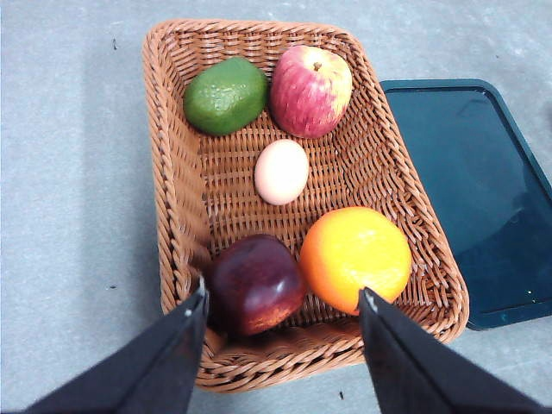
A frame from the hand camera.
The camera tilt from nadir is 30 degrees.
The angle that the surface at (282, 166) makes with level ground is 17 degrees.
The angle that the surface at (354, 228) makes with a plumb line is 75 degrees.
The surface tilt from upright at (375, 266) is 80 degrees.
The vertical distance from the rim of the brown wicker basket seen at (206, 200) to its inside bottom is 5.6 centimeters.
